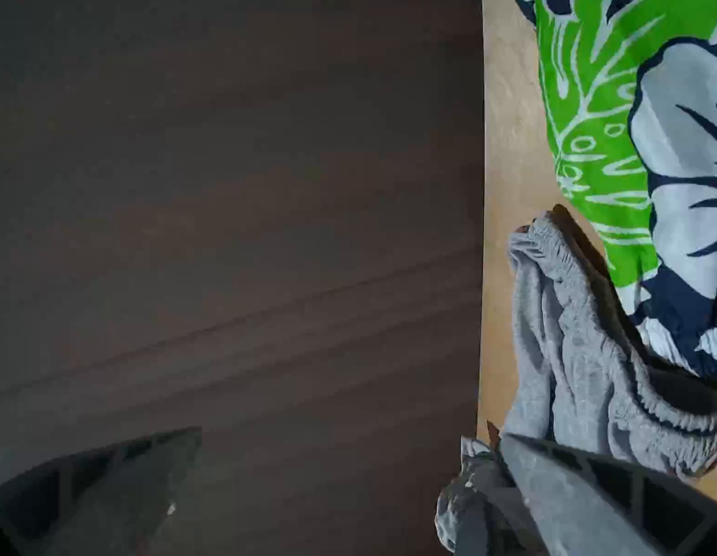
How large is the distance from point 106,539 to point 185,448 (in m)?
0.028

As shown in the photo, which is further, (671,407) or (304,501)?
(304,501)

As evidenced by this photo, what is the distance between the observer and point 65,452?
41.87 inches

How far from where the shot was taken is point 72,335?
0.913 meters

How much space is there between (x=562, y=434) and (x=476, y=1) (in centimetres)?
77.6

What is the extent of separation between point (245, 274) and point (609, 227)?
2.724 ft

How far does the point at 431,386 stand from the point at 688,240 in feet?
3.942

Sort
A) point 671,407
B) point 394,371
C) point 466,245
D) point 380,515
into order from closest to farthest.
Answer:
1. point 671,407
2. point 466,245
3. point 394,371
4. point 380,515

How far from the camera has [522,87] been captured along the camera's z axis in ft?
0.955

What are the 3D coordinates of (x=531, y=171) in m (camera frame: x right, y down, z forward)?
(0.121, -0.075, 0.312)

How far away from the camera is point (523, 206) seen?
13.17 inches

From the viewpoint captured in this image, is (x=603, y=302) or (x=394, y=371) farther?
(x=394, y=371)

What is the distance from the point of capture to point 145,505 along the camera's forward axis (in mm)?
81

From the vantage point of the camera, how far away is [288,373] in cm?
113.7

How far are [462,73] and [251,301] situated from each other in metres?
0.643

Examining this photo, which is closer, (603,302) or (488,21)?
(603,302)

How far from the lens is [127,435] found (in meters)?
1.095

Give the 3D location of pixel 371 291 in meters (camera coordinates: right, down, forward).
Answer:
(0.031, 0.030, 1.078)

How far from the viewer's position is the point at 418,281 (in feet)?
3.620

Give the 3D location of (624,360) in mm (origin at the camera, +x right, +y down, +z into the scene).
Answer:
(136, 41, 219)

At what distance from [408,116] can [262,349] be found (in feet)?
2.040

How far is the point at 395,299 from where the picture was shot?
3.644ft

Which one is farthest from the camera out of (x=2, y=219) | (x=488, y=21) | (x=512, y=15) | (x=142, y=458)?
(x=2, y=219)
